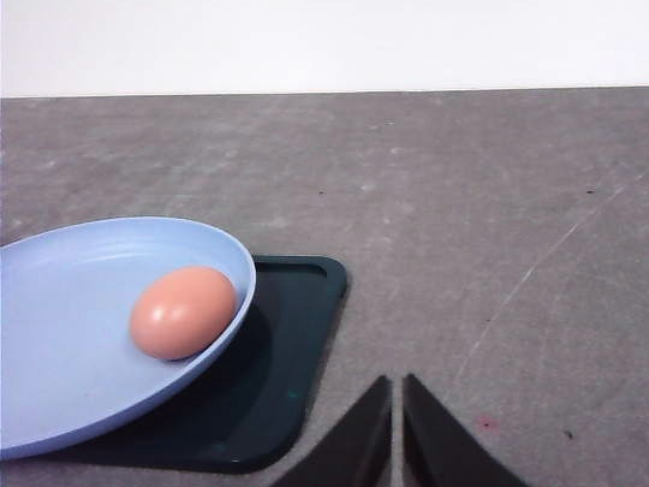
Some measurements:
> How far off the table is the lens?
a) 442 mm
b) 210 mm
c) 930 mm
b
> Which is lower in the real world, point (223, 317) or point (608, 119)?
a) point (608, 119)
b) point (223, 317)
a
